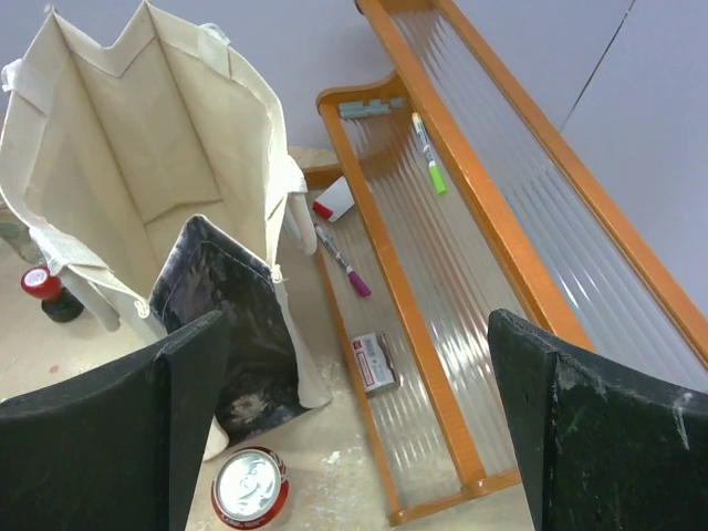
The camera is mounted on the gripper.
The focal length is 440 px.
<question>How far is the bag at pixel (144,133) from my fingertips?</question>
<answer>about 42.0 cm</answer>
<question>how much to nudge the hand left or right for the can at pixel (251,486)</question>
<answer>left 9.0 cm</answer>
<question>Please tell me the depth of the can at pixel (251,486) as seen from the camera.</question>
<answer>about 35.9 cm</answer>
